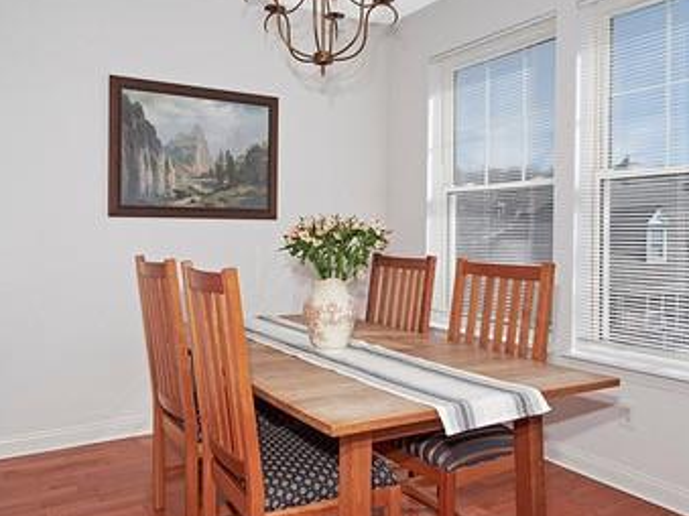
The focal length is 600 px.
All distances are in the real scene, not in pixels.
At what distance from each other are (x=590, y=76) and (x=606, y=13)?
1.00ft

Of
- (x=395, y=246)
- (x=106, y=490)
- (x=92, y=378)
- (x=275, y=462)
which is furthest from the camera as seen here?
(x=395, y=246)

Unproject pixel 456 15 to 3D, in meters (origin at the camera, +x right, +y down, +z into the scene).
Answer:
(0.70, -1.55, 3.87)

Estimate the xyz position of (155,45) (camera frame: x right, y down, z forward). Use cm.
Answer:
(-113, -126, 347)

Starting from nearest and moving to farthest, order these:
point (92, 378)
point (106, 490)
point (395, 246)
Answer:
point (106, 490) → point (92, 378) → point (395, 246)

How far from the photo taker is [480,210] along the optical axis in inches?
152

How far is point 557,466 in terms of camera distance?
3.24m

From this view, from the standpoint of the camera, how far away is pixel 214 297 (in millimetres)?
1645

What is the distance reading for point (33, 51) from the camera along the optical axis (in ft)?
10.2

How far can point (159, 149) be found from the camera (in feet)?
11.4

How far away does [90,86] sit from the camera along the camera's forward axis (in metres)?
3.27

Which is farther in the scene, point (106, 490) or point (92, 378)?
point (92, 378)

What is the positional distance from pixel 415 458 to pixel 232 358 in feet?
2.77

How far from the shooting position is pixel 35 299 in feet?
10.3

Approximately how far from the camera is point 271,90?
3.89 meters

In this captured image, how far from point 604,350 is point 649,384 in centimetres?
32

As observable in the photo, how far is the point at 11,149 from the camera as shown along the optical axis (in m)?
3.05

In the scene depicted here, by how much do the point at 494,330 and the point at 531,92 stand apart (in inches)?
66.0

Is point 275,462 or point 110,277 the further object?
point 110,277

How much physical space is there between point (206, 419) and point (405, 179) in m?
2.79

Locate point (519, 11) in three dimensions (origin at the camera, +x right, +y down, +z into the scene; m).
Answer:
(0.98, -1.40, 3.45)

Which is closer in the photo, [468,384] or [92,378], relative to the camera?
[468,384]

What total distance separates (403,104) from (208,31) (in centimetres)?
146
